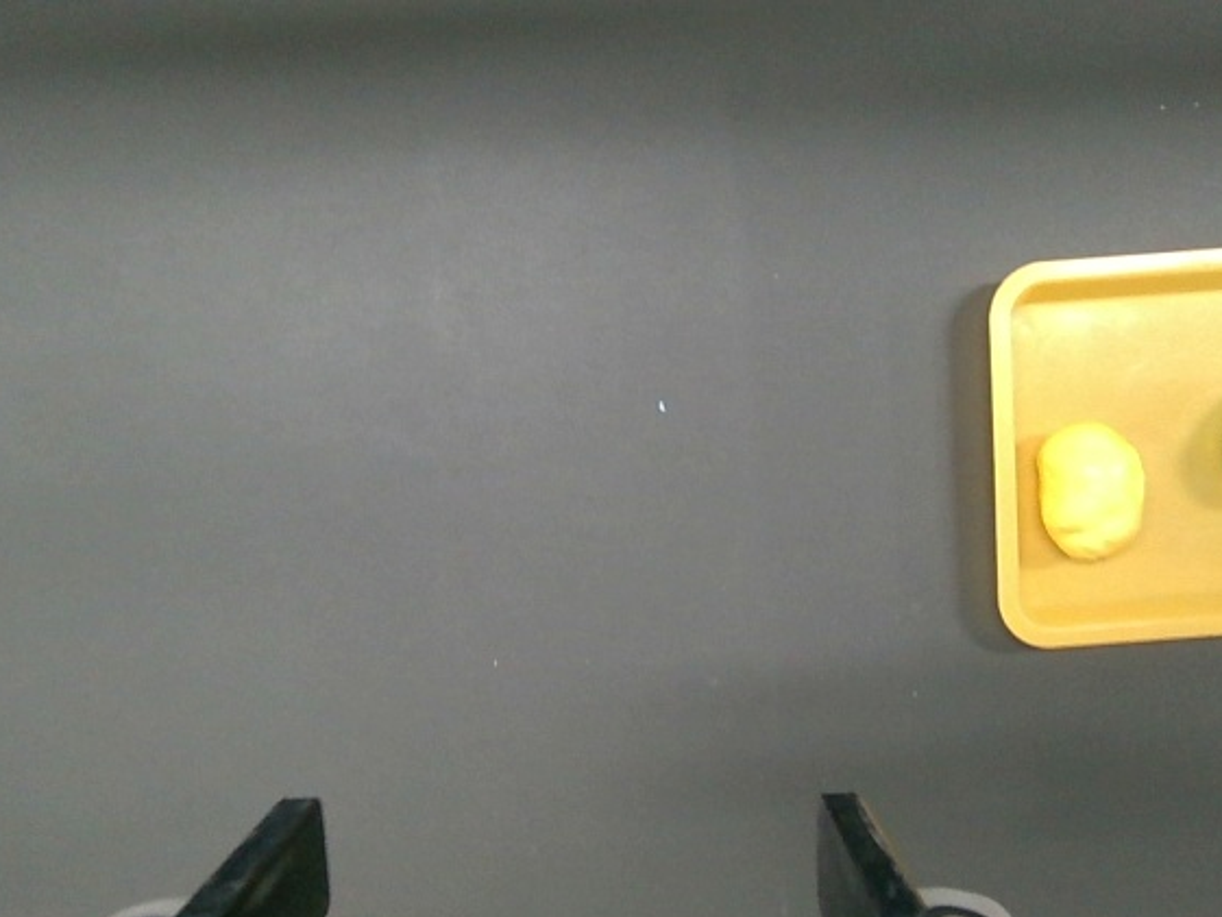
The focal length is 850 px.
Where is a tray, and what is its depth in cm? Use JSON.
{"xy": [1146, 343], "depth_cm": 59.2}
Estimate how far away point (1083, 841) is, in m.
0.63
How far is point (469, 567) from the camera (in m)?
0.61
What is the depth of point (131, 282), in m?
0.59
